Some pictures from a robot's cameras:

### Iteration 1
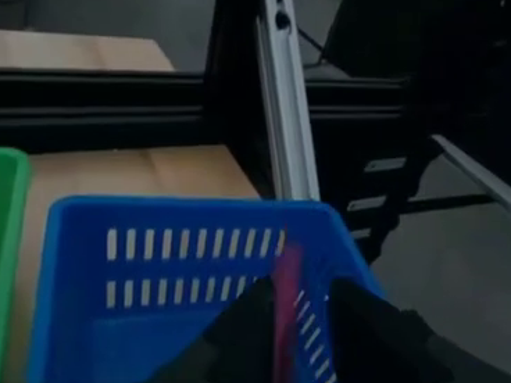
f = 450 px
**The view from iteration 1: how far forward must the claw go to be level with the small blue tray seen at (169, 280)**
The fingertips would draw even with the small blue tray seen at (169, 280) after a forward move of 7.1 cm.


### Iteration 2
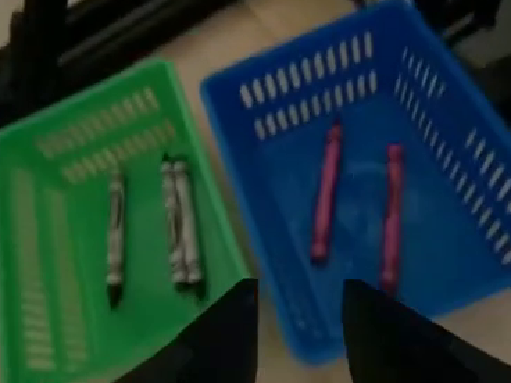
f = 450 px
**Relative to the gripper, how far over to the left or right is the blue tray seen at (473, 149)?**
Relative to the jaws, the side-to-side position of the blue tray seen at (473, 149) is 7.9 cm right.


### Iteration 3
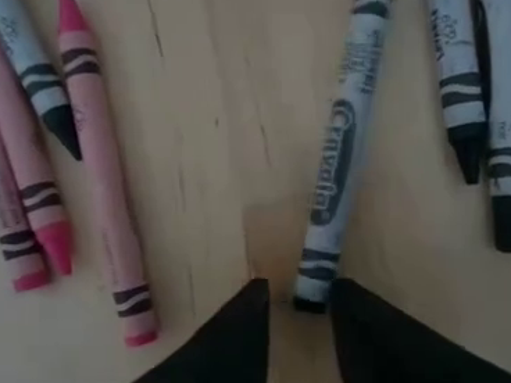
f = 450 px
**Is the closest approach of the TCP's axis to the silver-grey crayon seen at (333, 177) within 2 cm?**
no


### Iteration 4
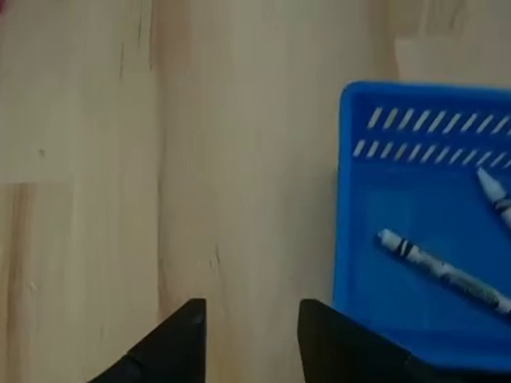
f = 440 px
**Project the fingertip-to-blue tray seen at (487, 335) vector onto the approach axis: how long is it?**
Moving straight along its axis, the tool tip reaches the level of the blue tray seen at (487, 335) after 8.7 cm.

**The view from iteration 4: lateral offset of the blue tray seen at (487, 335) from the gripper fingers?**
In the left-right direction, the blue tray seen at (487, 335) is displaced from the claw by 11.9 cm right.


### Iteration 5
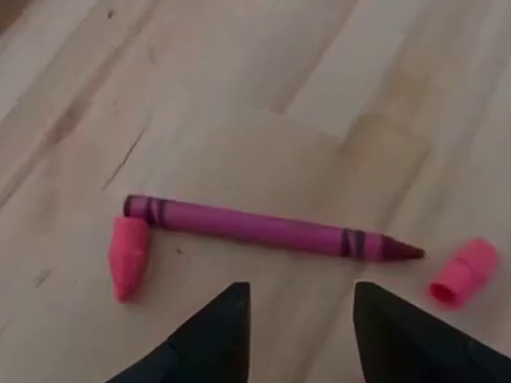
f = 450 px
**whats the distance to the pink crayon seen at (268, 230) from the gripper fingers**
Measured from the fingertips, the pink crayon seen at (268, 230) is 3.3 cm away.


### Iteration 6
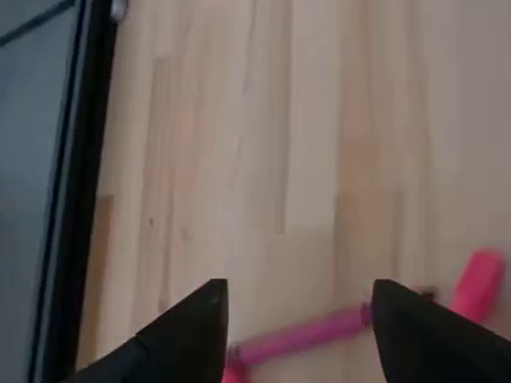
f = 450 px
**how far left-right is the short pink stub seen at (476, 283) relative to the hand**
The lateral offset of the short pink stub seen at (476, 283) from the gripper fingertips is 5.3 cm right.

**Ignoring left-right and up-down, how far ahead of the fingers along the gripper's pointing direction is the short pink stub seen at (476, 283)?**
The gripper's remaining advance to be level with the short pink stub seen at (476, 283) is 2.5 cm.

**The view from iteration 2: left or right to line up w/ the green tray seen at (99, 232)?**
The green tray seen at (99, 232) is positioned to the gripper's left.

